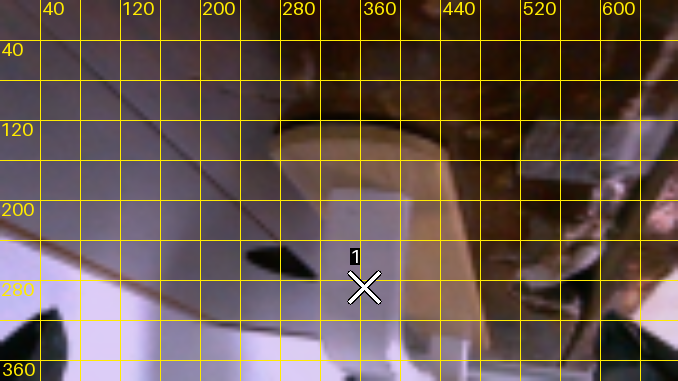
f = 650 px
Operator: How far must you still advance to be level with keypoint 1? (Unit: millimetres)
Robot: 5mm
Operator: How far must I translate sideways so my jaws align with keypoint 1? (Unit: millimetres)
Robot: Right 8mm
